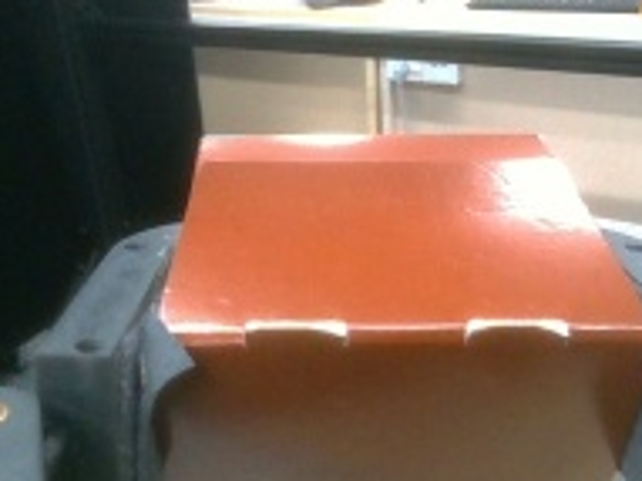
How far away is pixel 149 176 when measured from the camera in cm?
152.2

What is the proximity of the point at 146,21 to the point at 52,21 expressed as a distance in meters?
0.18

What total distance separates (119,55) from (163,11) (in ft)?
0.47

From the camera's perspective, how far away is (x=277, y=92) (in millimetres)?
1813

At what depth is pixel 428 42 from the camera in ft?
3.53

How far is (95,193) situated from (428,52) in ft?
2.54

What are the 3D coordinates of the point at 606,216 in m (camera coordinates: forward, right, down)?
(1.544, 0.602, -0.050)

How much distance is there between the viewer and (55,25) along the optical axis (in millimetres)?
1344

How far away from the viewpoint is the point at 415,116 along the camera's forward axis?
1.67m

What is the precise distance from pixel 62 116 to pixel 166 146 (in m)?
0.21

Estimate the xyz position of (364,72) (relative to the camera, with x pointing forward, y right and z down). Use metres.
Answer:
(1.655, 0.099, -0.382)

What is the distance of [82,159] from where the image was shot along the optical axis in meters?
1.46

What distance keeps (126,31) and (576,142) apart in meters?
0.92

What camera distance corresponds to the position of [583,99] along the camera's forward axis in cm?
145.7

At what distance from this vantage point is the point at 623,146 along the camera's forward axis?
1457mm

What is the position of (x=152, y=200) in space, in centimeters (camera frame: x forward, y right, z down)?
(154.9, -35.8, -8.6)

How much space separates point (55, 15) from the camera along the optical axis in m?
1.33
